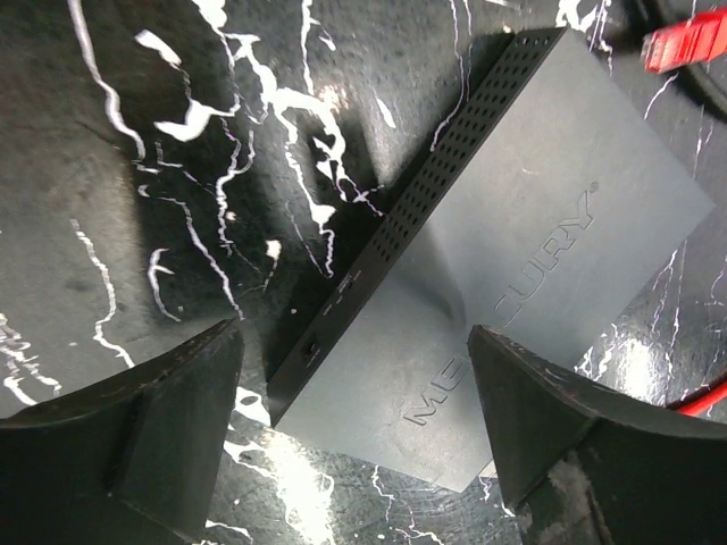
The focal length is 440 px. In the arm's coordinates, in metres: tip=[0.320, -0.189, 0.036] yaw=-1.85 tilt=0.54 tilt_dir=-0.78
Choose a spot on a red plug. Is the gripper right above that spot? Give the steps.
Red plug: pixel (695, 40)
Spot straight below the gripper: (359, 334)
Offset right in the image ≈ 0.115 m
Offset up in the image ≈ 0.093 m
Image right, in the arm's axes = (cos(yaw), sin(yaw)) = (cos(-1.85), sin(-1.85)) = (-0.276, -0.961)
Image up, in the arm's axes = (-sin(yaw), cos(yaw)) = (0.961, -0.276)
Move = offset right × image right + offset up × image up = 0.115 × (-0.276, -0.961) + 0.093 × (0.961, -0.276) = (0.058, -0.136) m
Target = tip + move = (0.320, -0.189) + (0.058, -0.136) = (0.378, -0.325) m
Distance to move = √(0.058² + (-0.136)²) = 0.148 m
Lined up (within 0.02 m)? 0.148 ≥ 0.02, so no
